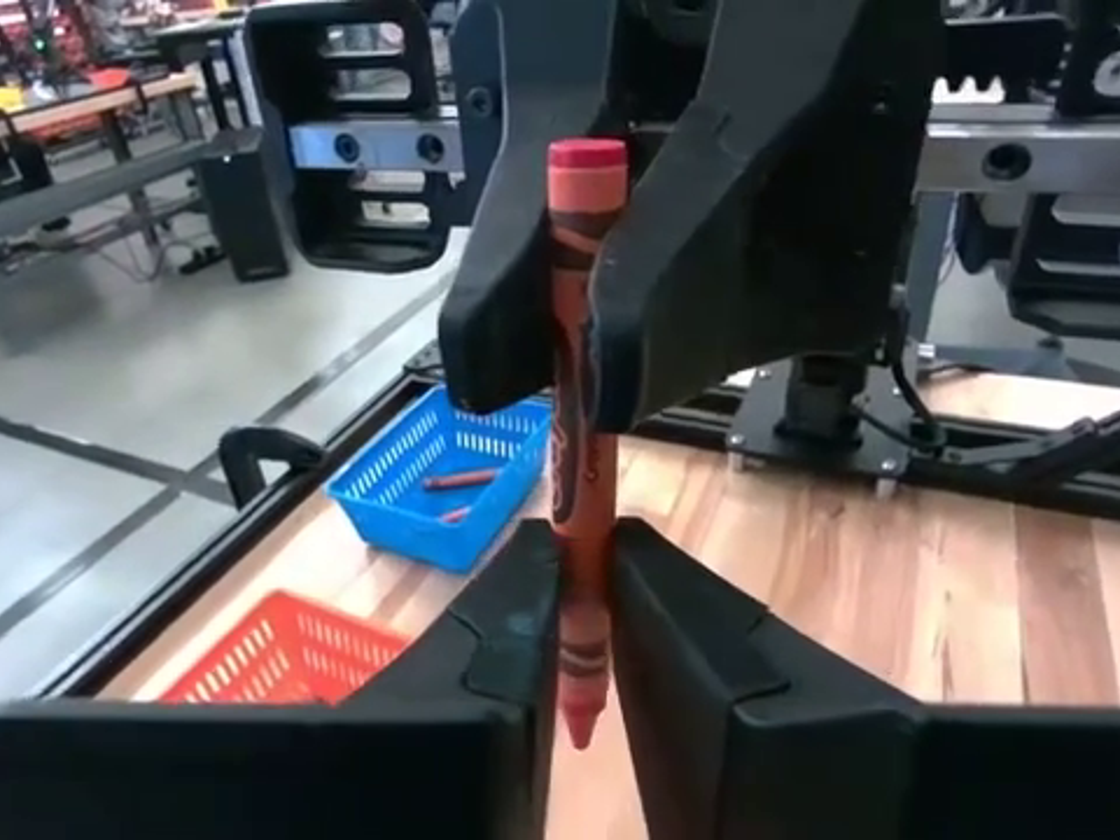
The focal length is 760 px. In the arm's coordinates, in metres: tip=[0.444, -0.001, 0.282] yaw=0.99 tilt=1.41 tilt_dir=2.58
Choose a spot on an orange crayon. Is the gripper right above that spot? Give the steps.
Orange crayon: at (589, 162)
Where the gripper would land: (587, 558)
Offset right in the picture ≈ 0.003 m
Offset up in the picture ≈ -0.001 m
Picture right, in the arm's axes = (cos(yaw), sin(yaw)) = (cos(0.99), sin(0.99)) = (0.549, 0.836)
Picture up, in the arm's axes = (-sin(yaw), cos(yaw)) = (-0.836, 0.549)
Move = offset right * picture right + offset up * picture up = 0.003 * (0.549, 0.836) + (-0.001) * (-0.836, 0.549) = (0.002, 0.002) m
New position = tip + move = (0.444, -0.001) + (0.002, 0.002) = (0.446, 0.001) m
Distance to move = sqrt(0.002^2 + 0.002^2) = 0.003 m
Lined up (within 0.02 m)? 0.003 < 0.02, so yes
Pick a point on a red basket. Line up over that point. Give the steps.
Red basket: at (304, 652)
Where the gripper would land: (587, 558)
Offset right in the picture ≈ -0.164 m
Offset up in the picture ≈ 0.241 m (measured in the arm's xy plane; from this camera angle, the point appears below the landing spot)
Picture right, in the arm's axes = (cos(yaw), sin(yaw)) = (cos(0.99), sin(0.99)) = (0.549, 0.836)
Picture up, in the arm's axes = (-sin(yaw), cos(yaw)) = (-0.836, 0.549)
Move = offset right * picture right + offset up * picture up = -0.164 * (0.549, 0.836) + 0.241 * (-0.836, 0.549) = (-0.292, -0.005) m
New position = tip + move = (0.444, -0.001) + (-0.292, -0.005) = (0.152, -0.006) m
Distance to move = sqrt((-0.292)^2 + (-0.005)^2) = 0.292 m
Lined up before moving (within 0.02 m)? 0.292 >= 0.02, so no
